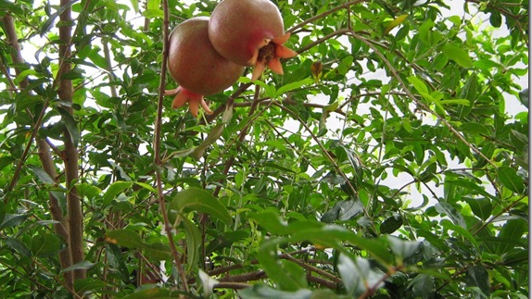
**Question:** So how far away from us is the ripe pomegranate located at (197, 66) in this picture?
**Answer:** ~83.9 cm.

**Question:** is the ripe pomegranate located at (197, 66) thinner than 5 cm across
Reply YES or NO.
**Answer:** NO.

